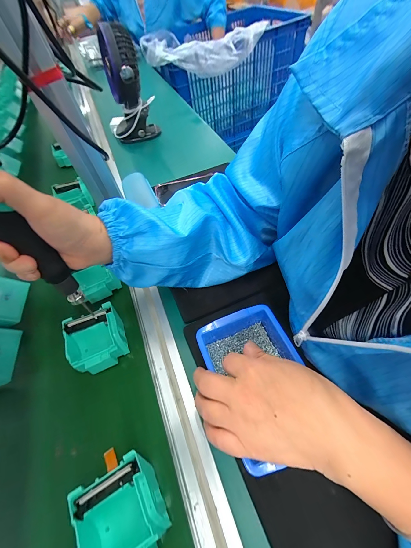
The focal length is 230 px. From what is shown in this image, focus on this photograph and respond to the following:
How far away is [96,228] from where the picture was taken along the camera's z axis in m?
0.25

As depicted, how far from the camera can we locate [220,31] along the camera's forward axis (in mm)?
1242

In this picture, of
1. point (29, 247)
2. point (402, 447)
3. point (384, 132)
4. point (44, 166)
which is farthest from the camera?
point (44, 166)

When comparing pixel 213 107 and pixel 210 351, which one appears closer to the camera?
pixel 210 351

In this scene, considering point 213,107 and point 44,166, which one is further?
point 213,107

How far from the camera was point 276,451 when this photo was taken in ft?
0.64

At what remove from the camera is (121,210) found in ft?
0.84

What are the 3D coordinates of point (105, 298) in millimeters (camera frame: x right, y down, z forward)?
(-168, 41, 391)

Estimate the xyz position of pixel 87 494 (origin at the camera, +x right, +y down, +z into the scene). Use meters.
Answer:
(-0.117, 0.219, 0.232)

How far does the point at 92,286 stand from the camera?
37.8cm

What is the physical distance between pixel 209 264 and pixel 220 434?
0.678ft

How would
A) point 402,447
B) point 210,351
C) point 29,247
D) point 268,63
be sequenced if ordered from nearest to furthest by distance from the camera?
point 402,447 → point 29,247 → point 210,351 → point 268,63

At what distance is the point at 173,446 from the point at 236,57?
1.24 meters

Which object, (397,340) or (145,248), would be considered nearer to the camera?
(397,340)

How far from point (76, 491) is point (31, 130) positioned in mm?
871

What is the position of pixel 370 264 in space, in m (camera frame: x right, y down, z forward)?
(0.138, -0.008, 0.195)

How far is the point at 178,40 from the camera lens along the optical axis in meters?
1.24

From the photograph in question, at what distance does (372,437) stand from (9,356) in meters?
0.43

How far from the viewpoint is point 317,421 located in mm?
188

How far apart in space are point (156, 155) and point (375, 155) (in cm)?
66.8

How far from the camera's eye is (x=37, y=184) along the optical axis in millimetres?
857

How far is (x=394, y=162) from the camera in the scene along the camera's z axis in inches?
6.15

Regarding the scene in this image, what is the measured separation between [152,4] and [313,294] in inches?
69.40
